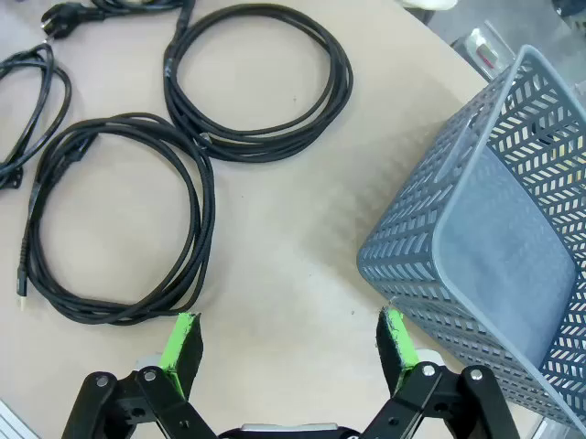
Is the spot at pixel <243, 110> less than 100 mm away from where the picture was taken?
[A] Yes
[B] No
[B] No
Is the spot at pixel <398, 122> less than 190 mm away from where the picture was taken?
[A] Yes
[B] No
[B] No
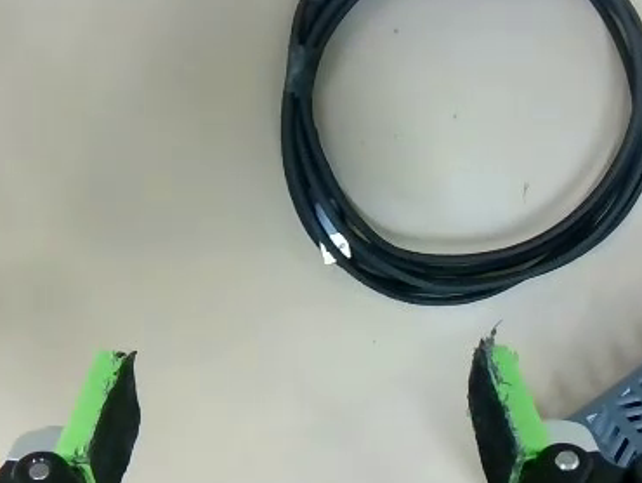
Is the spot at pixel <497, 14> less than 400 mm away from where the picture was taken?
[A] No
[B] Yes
[B] Yes
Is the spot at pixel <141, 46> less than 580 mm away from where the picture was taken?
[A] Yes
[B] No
[A] Yes
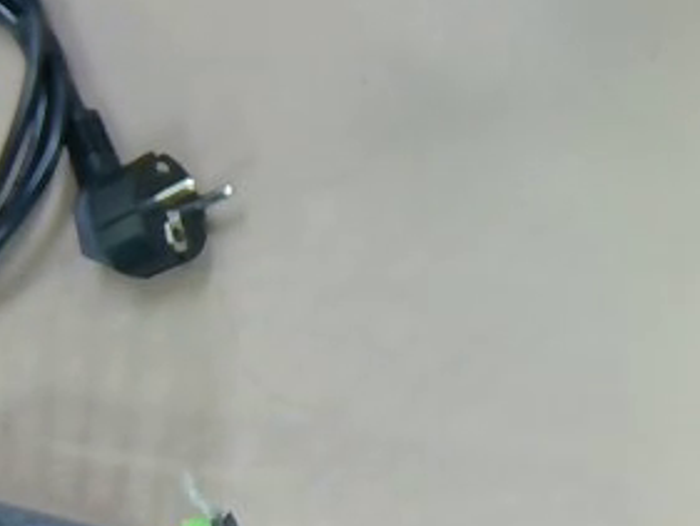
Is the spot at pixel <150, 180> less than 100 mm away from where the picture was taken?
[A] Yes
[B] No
[B] No
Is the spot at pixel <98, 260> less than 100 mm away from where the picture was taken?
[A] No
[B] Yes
[A] No
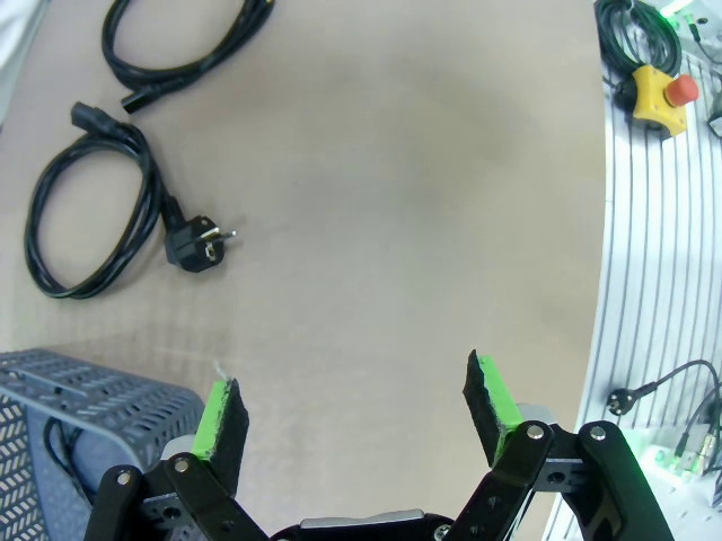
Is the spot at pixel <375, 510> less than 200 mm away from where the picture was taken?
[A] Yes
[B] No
[B] No
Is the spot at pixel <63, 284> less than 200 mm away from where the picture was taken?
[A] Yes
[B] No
[B] No
